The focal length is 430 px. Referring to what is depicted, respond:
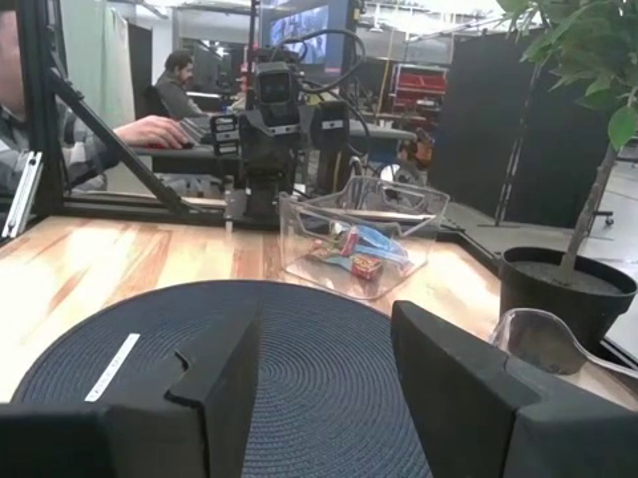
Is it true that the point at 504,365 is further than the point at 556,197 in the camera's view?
No

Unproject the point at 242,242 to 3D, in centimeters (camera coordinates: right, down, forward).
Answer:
(-12.5, 0.6, 69.4)

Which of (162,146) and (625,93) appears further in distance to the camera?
(162,146)

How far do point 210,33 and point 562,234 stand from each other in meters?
3.930

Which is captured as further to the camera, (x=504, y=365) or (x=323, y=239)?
(x=323, y=239)

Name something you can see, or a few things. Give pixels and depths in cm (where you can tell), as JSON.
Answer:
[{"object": "round dark mat", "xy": [319, 352], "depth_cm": 42.2}, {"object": "clear tray", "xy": [423, 210]}]

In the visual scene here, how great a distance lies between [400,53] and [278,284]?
16.097 ft

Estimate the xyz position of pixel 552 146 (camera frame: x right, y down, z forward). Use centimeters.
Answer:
(207.0, -82.2, 400.4)

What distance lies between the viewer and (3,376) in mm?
328

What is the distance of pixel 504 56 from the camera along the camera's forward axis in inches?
162.49

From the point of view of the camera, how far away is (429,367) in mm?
86

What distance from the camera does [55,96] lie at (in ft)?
2.213

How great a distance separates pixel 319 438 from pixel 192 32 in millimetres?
4780

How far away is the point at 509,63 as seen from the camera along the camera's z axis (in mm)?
4084

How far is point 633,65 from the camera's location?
0.365m

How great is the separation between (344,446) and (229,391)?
274mm

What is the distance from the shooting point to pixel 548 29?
16.58 inches

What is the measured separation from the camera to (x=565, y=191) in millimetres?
4102
